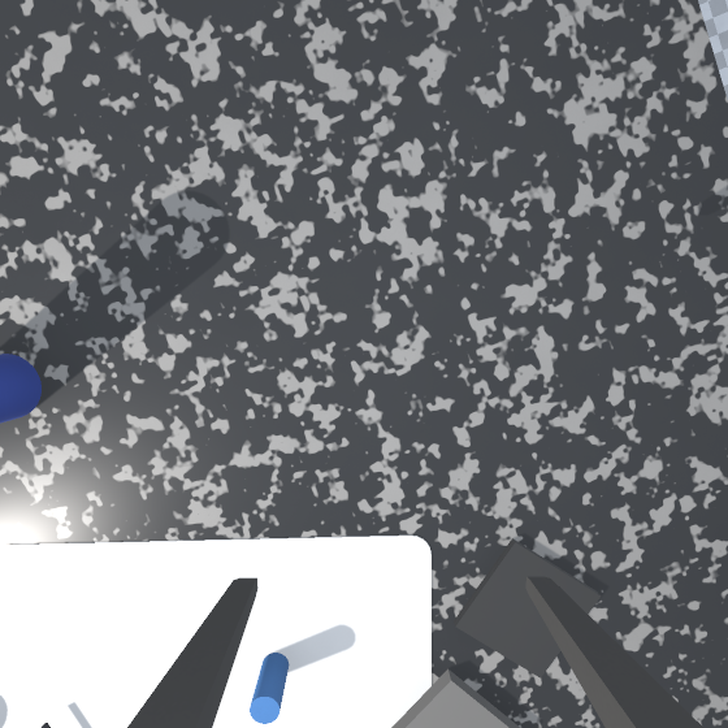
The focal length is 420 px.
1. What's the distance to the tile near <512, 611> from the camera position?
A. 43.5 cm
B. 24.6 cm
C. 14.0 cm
B
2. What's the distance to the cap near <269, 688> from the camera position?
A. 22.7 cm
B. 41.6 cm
A
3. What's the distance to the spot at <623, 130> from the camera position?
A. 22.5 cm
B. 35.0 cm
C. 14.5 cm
A
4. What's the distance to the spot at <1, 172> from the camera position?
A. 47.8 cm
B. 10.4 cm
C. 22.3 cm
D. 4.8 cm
C
